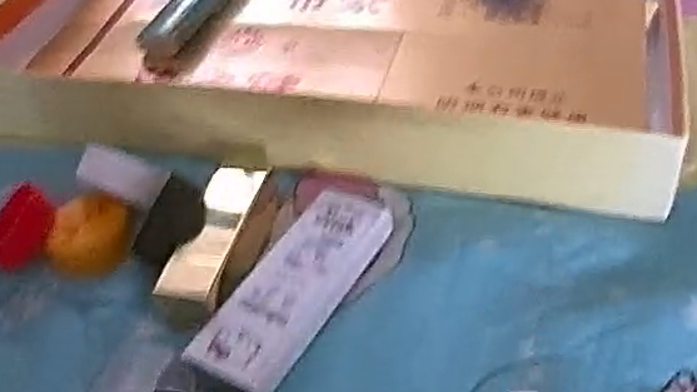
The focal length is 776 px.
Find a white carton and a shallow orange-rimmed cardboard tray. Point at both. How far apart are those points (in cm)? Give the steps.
White carton: at (296, 312), depth ≈ 21.0 cm
Shallow orange-rimmed cardboard tray: at (318, 117), depth ≈ 25.2 cm
Difference in the image plane ≈ 5.8 cm
Depth difference = 25.2 - 21.0 = 4.2 cm
Distance = √(difference in the image plane² + depth difference²) = √(5.8² + 4.2²) = 7.2 cm
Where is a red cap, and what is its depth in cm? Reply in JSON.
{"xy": [18, 224], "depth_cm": 24.2}
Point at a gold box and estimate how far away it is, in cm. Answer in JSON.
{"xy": [218, 245], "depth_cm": 22.7}
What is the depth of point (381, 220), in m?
0.24
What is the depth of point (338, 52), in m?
0.32
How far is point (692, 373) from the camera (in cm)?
19.4
